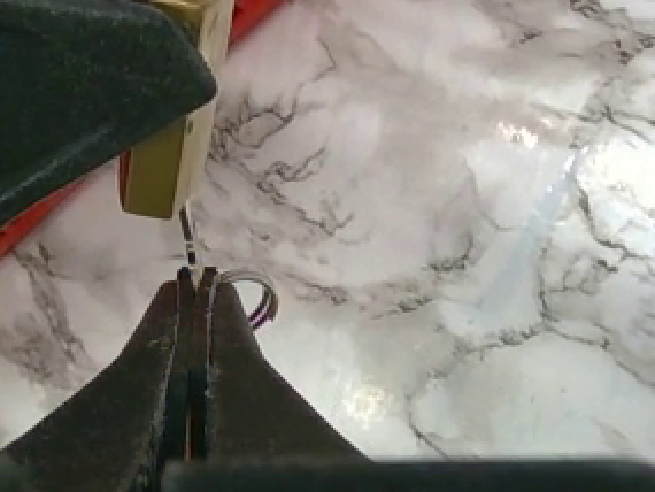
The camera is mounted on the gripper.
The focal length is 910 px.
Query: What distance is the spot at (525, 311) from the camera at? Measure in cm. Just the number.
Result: 30.5
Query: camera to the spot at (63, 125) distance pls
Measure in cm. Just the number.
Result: 10.4
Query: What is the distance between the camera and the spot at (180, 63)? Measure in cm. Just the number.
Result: 10.1
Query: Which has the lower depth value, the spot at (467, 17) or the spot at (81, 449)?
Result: spot at (81, 449)
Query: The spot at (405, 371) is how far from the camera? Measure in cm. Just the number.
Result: 32.7
